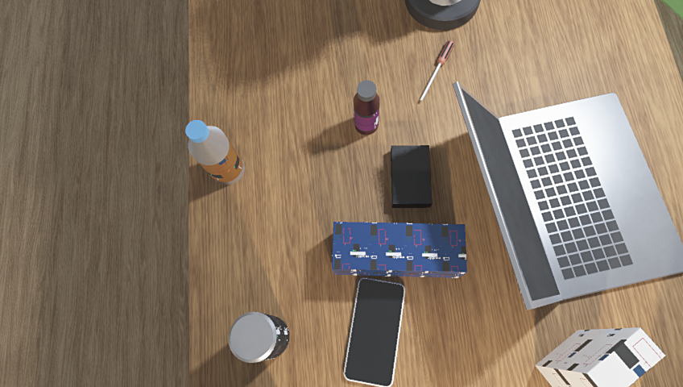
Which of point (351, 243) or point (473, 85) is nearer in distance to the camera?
point (351, 243)

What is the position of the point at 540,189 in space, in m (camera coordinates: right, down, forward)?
(0.330, -0.006, 0.788)

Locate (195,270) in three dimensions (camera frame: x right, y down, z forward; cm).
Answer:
(-24.3, 12.8, 79.0)

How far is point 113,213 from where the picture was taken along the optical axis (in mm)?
1748

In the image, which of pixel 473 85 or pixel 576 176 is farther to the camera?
pixel 473 85

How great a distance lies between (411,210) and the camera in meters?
0.802

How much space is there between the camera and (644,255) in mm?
750

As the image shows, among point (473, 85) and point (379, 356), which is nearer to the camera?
point (379, 356)

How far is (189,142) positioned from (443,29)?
1.685 feet

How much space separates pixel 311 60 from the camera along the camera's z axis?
896 mm

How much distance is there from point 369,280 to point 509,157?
30.6 cm

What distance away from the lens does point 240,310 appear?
767 mm

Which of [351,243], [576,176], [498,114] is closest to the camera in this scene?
[351,243]

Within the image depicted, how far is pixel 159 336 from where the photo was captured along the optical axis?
1611 mm

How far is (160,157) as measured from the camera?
1804mm

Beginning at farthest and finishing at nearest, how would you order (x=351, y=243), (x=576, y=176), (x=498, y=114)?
(x=498, y=114), (x=576, y=176), (x=351, y=243)

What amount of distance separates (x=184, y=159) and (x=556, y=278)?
4.692 feet

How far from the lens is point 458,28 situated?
90.1 centimetres

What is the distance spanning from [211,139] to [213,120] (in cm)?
18.1

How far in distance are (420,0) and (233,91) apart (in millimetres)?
387

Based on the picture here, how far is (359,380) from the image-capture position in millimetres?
720

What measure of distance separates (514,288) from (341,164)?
351mm

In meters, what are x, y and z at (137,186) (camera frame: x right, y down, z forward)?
(-0.763, -0.026, 1.774)
